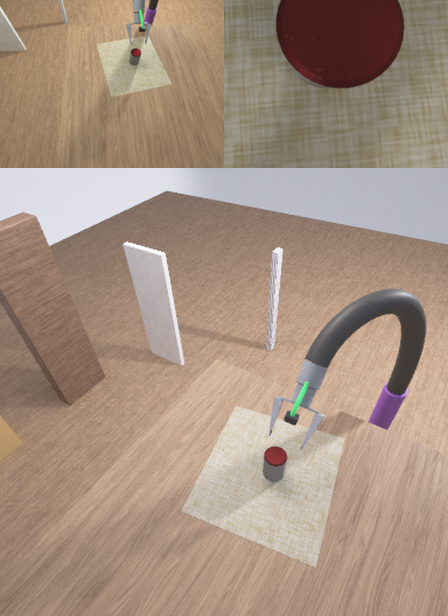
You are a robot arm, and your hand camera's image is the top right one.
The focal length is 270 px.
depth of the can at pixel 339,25 approximately 0.147 m
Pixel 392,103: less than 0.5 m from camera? yes
